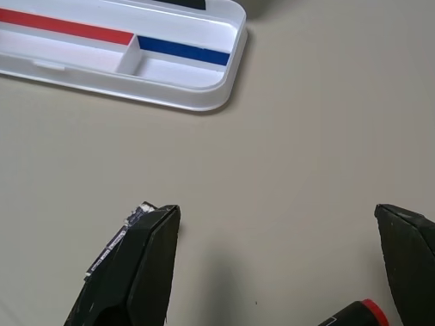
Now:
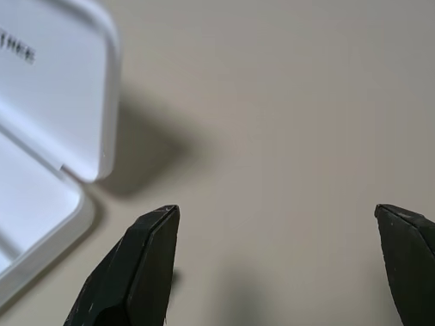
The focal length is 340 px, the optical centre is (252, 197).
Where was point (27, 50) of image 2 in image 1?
out of view
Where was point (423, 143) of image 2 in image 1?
out of view
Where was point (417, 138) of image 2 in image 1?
out of view
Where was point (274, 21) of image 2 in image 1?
out of view
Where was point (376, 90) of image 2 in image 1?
[403, 50]
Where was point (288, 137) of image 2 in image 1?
[304, 93]
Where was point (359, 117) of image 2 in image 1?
[382, 78]
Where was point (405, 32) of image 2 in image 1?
out of view
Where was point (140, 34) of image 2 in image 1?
out of view
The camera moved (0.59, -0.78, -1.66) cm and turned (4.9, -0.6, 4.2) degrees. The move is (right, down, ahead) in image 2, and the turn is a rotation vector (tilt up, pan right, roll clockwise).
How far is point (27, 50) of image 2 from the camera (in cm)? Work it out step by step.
Same point in image 1: out of view, so can't triangulate
Estimated depth: about 19.1 cm
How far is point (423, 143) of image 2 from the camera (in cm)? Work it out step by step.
Same point in image 1: out of view, so can't triangulate
Estimated depth: about 23.6 cm
